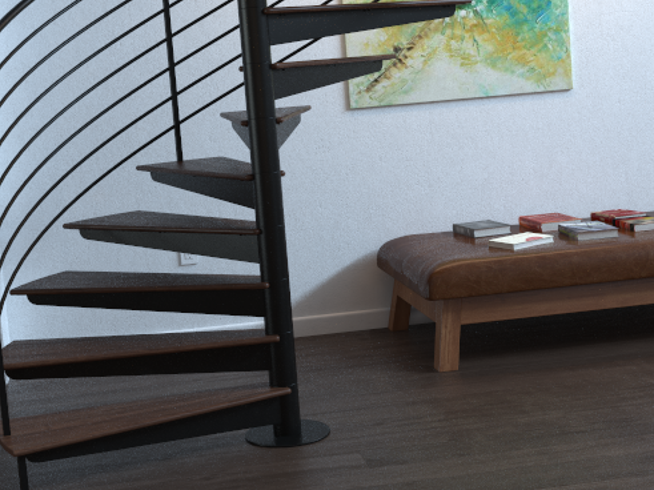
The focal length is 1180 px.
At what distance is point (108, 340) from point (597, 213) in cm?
254

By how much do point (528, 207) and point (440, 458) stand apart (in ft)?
7.31

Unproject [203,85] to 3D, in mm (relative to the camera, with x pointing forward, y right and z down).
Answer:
(5432, -575, -739)

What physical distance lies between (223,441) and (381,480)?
2.34 feet

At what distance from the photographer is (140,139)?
5.41 metres

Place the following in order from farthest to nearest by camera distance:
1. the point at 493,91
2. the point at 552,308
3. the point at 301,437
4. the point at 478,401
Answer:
the point at 493,91
the point at 552,308
the point at 478,401
the point at 301,437

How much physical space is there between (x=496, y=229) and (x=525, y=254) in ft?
1.63

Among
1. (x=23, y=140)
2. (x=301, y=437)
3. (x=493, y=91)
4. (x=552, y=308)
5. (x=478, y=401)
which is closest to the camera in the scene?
(x=301, y=437)

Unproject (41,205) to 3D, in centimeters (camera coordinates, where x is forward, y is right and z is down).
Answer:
(537, -131, -18)

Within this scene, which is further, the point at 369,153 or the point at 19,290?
the point at 369,153

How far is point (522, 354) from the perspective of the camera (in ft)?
16.6

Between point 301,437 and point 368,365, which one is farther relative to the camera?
point 368,365

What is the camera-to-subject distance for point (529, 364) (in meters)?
4.91

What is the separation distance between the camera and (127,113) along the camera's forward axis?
5380mm

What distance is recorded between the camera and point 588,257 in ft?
16.2

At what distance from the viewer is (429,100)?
563 cm

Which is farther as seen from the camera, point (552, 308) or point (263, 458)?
point (552, 308)

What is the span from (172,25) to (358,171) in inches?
43.8

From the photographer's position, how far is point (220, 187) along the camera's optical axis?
4305mm

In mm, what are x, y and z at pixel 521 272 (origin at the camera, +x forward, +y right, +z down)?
(4870, 784, 108)

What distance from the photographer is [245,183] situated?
4129 millimetres

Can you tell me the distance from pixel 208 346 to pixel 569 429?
124 centimetres

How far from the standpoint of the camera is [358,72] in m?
4.63
